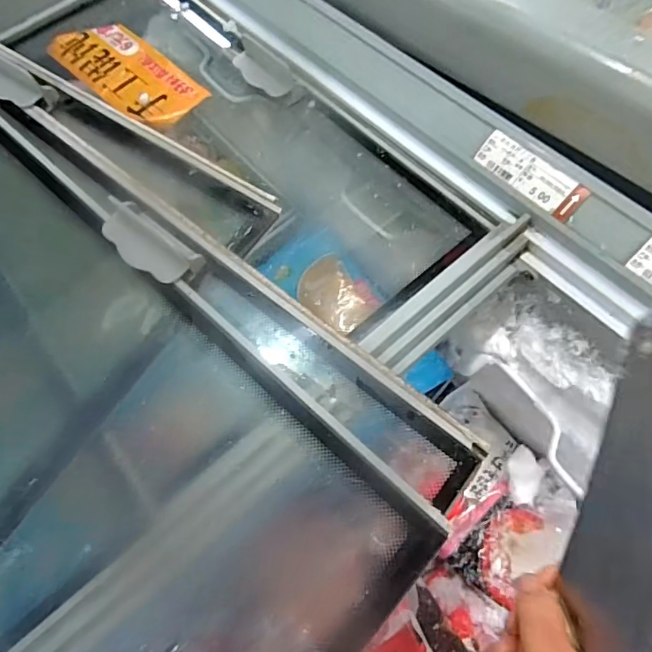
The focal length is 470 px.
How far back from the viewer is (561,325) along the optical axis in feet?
1.278

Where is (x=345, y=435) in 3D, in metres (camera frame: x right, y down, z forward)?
(0.012, 0.067, 0.293)

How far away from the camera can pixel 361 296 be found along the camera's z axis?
1.625ft

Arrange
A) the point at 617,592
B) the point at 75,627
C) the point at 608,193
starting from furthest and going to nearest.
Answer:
the point at 608,193 → the point at 75,627 → the point at 617,592

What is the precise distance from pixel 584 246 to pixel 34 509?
0.420 meters

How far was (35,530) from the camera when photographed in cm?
29.2

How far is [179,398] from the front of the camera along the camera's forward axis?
1.032ft

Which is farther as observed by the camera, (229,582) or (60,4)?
(60,4)

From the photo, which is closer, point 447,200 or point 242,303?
point 242,303

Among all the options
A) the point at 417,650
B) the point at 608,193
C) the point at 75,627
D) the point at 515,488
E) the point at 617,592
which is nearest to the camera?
the point at 617,592

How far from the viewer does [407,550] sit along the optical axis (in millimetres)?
271

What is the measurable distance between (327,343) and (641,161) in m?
0.262

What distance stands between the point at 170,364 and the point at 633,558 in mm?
289

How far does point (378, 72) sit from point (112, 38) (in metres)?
0.298

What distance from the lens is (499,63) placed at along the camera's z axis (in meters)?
0.394

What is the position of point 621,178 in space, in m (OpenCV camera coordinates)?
(0.221, -0.110, 0.354)

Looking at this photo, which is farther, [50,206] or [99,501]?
[50,206]

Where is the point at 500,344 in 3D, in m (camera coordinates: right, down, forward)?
(0.152, 0.016, 0.413)

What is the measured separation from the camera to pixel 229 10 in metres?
0.516

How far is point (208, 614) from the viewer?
279 mm

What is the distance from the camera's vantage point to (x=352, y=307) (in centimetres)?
49.1

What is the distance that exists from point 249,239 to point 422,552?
0.808 ft

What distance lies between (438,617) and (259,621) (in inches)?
9.63
